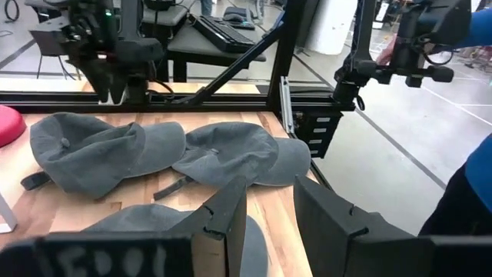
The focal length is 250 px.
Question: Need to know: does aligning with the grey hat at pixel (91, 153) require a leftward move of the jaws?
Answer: Yes.

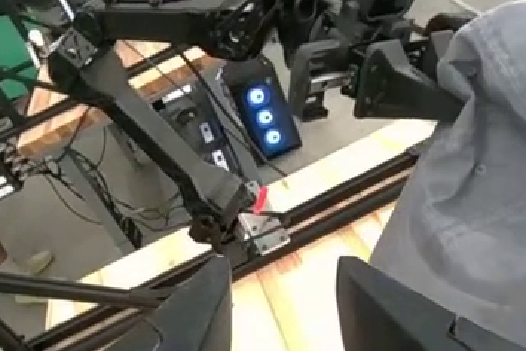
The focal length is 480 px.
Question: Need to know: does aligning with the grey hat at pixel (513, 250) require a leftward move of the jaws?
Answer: No.

